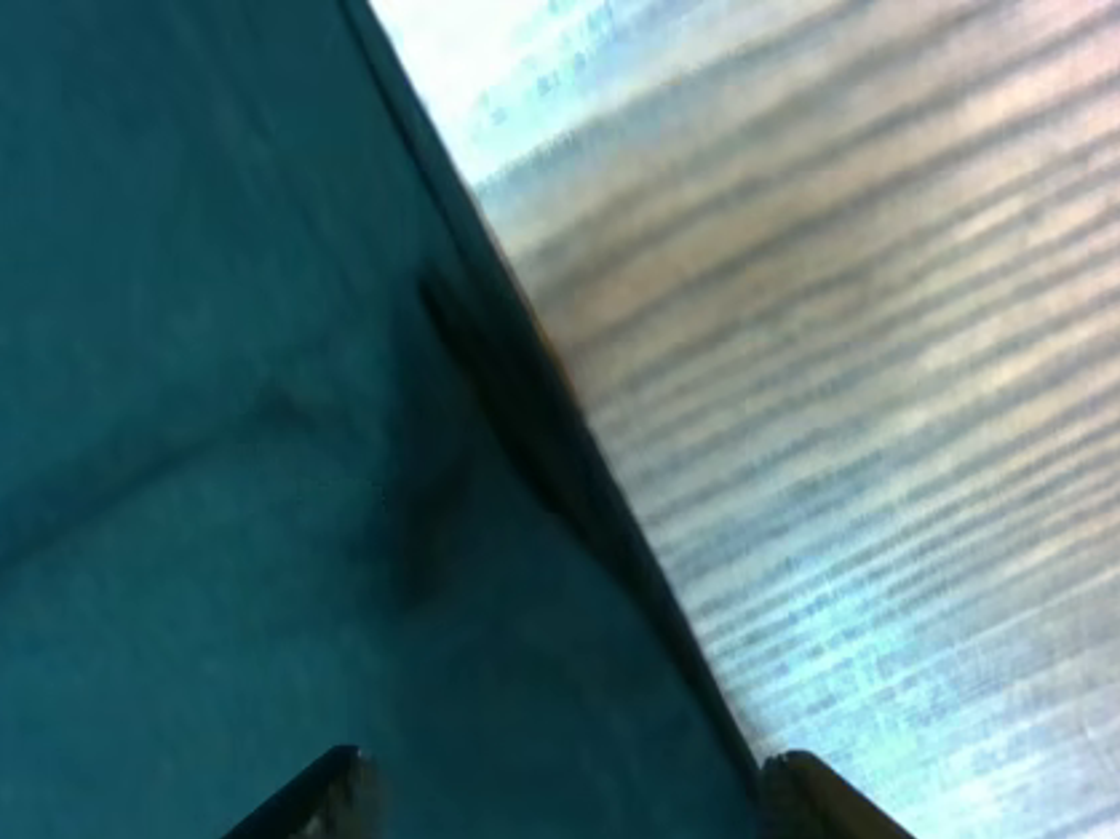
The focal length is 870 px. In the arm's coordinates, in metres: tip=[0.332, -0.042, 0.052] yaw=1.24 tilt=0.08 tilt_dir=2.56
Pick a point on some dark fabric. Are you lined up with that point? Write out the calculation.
Dark fabric: at (143, 543)
Where the gripper would land: (561, 561)
Error right in the picture ~ -0.073 m
Error up in the picture ~ 0.003 m
Picture right, in the arm's axes = (cos(yaw), sin(yaw)) = (cos(1.24), sin(1.24)) = (0.325, 0.946)
Picture up, in the arm's axes = (-sin(yaw), cos(yaw)) = (-0.946, 0.325)
Move = error right * picture right + error up * picture up = -0.073 * (0.325, 0.946) + 0.003 * (-0.946, 0.325) = (-0.027, -0.068) m
Goal = tip + move = (0.332, -0.042) + (-0.027, -0.068) = (0.305, -0.110) m
Distance to move = sqrt((-0.027)**2 + (-0.068)**2) = 0.073 m
Lined up (within 0.02 m)? 0.073 >= 0.02, so no
